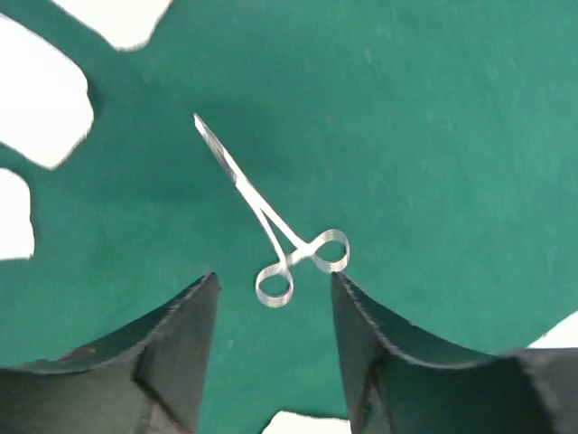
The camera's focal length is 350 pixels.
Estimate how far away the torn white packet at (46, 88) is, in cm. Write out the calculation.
True size: about 5.4 cm
Opposite edges: (46, 42), (46, 167)
Size in pixels = 167 - 42 = 125 px
Distance from the camera = focal length * true size / size in pixels = 350 * 5.4 / 125 = 15.1 cm
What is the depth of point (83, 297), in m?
0.20
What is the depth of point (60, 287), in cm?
19.0
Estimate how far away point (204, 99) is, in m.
0.17
